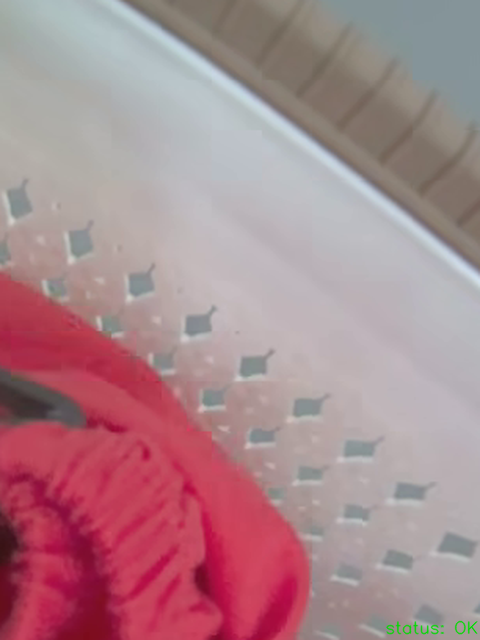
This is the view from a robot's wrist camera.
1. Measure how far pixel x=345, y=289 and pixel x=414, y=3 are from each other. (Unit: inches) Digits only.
11
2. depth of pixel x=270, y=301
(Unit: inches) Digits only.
6
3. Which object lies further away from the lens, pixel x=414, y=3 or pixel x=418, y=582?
pixel x=414, y=3
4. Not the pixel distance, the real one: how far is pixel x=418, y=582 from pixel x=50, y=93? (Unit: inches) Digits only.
4
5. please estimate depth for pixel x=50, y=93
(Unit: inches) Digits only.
5
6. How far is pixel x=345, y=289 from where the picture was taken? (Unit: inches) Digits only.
5
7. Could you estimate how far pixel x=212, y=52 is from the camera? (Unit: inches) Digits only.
5
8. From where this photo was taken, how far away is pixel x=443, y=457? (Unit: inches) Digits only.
5
